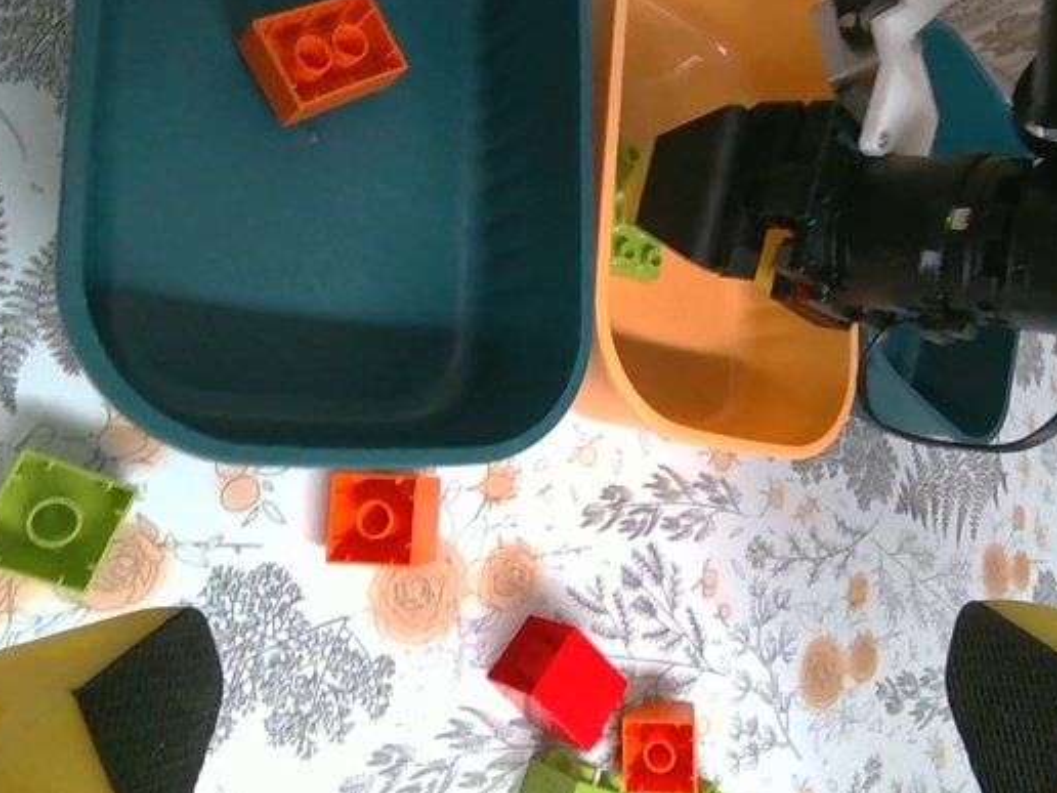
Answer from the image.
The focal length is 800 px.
Name the side of the orange square brick at (656, 732) where the orange lego at (320, 56) is, right or left.
(a) right (b) left
-> (b) left
Sweeping a ruler's edge top-to-bottom across the picture, which object does it meet first, the orange square brick at (656, 732) or the orange lego at (320, 56)?
(a) the orange lego (b) the orange square brick
-> (a) the orange lego
For someone behind the camera facing the same way, is the orange lego at (320, 56) on their left-hand side?
(a) yes (b) no
-> (a) yes
